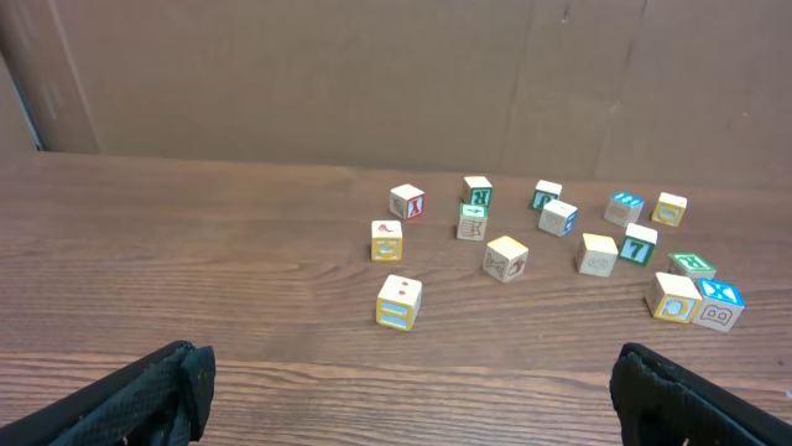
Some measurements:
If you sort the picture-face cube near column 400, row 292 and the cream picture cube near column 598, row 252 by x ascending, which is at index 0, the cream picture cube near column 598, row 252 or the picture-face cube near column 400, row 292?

The picture-face cube

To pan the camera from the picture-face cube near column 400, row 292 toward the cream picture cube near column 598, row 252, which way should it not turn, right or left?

Left

